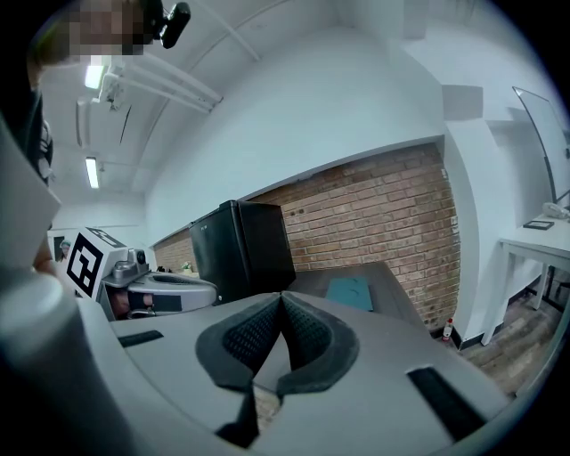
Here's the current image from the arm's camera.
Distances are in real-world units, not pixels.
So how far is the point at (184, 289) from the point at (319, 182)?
37.5 in
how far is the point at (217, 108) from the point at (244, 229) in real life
68.6 in
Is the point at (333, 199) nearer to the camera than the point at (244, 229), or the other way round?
the point at (244, 229)
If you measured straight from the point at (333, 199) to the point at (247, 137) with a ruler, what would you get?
35.0 in
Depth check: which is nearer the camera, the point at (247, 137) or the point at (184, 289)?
the point at (184, 289)
